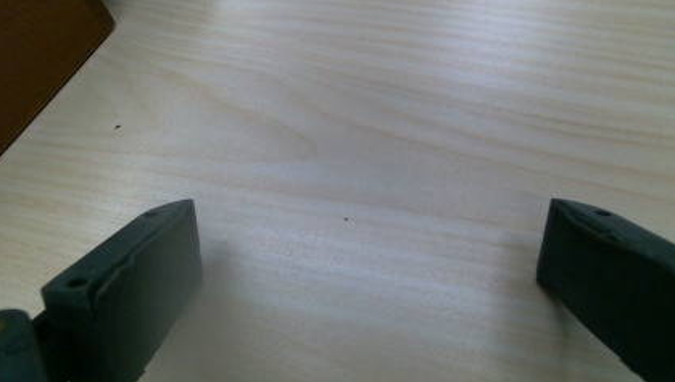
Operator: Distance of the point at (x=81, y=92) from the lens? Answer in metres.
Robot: The depth is 0.126 metres.
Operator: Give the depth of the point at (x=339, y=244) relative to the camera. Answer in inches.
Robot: Its depth is about 3.9 inches.
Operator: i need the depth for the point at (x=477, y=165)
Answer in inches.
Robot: Roughly 4.4 inches from the viewpoint.
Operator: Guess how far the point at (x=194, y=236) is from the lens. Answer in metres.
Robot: It's roughly 0.081 metres from the lens.
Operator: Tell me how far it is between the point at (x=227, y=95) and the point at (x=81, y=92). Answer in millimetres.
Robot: About 54 millimetres, straight-line.
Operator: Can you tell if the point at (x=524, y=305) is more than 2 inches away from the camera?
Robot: yep
